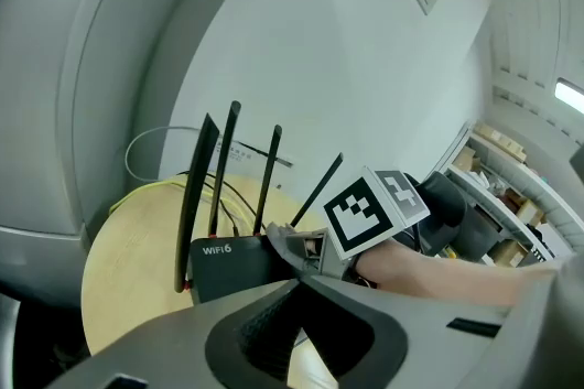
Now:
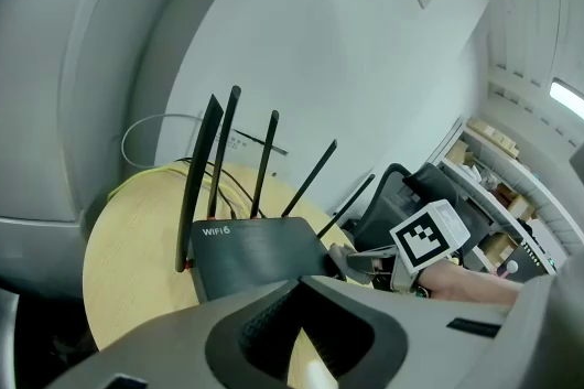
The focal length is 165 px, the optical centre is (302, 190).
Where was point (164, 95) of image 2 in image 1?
[168, 107]
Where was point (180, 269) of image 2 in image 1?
[179, 289]
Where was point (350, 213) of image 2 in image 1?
hidden
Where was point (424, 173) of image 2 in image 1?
[432, 182]
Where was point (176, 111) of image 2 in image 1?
[181, 124]
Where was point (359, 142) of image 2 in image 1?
[365, 153]
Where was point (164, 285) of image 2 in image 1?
[163, 304]
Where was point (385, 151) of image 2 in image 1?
[391, 161]
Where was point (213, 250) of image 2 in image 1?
[213, 270]
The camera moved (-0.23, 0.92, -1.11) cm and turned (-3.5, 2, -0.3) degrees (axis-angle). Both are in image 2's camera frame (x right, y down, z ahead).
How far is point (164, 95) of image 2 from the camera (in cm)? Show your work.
In image 1: (168, 107)
Lens distortion: too large to triangulate
Depth ≈ 32.3 cm
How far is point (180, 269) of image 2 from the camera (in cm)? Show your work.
In image 1: (179, 289)
Lens distortion: too large to triangulate
Depth ≈ 16.4 cm
